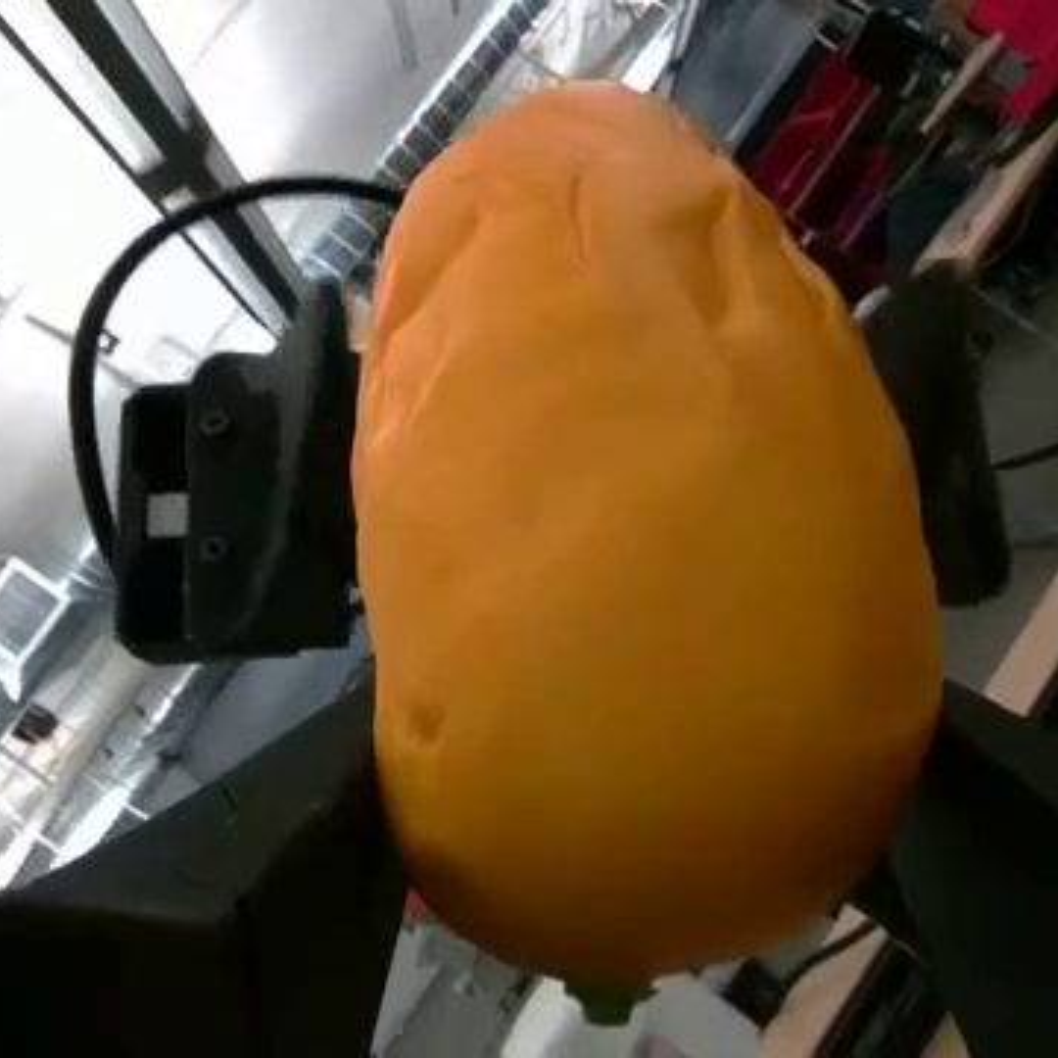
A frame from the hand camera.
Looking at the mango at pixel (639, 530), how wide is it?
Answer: 4.8 centimeters
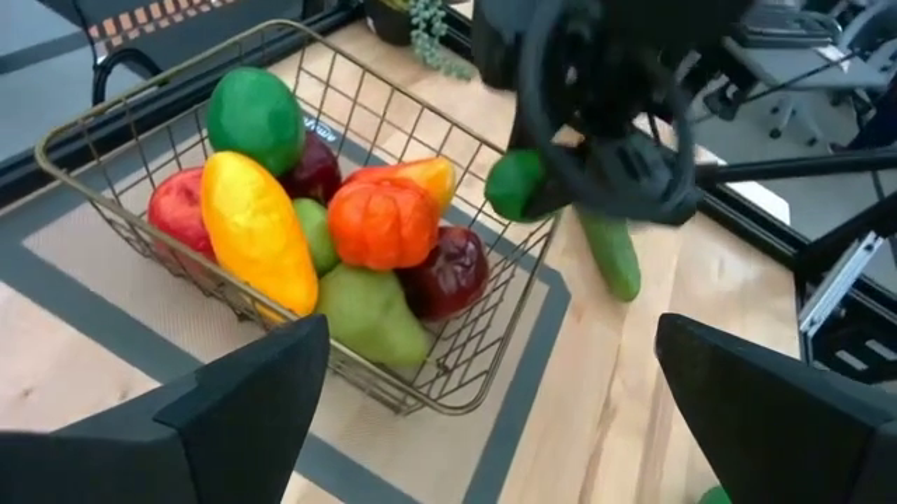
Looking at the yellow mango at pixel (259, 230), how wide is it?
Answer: 5.2 centimeters
